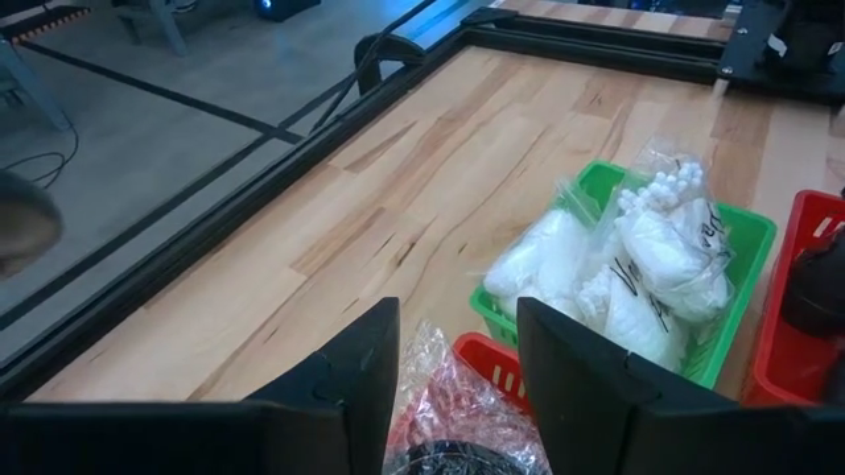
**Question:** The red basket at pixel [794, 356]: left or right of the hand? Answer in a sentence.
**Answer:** Relative to my fingers, the red basket at pixel [794, 356] is on my right.

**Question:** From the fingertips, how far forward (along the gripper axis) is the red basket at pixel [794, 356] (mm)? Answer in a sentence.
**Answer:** The forward offset of the red basket at pixel [794, 356] from the gripper's fingertips along the gripper's pointing direction is 107 mm.

